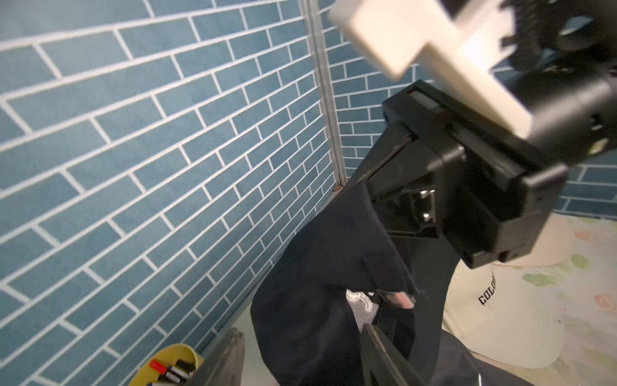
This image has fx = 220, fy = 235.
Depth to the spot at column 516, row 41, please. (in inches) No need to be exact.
4 in
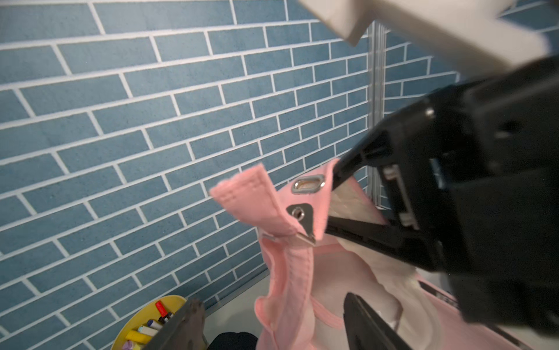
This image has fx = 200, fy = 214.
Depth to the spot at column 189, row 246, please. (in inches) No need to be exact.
18 in
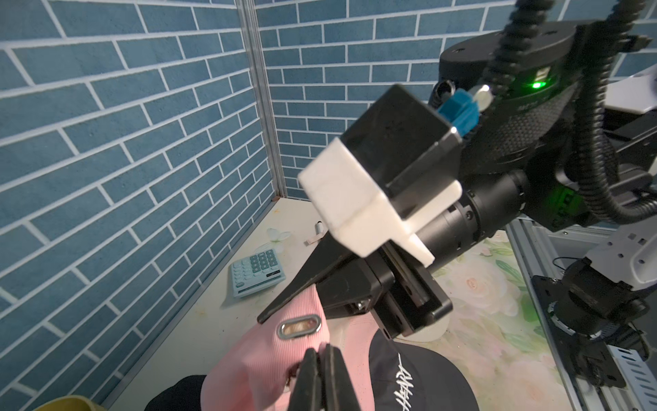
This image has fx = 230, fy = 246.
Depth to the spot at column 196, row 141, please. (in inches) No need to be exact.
21 in
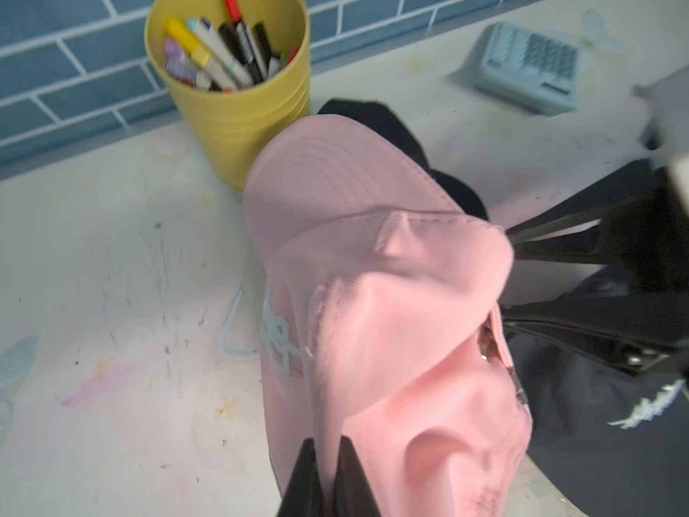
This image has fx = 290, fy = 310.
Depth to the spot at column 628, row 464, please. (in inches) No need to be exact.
11 in
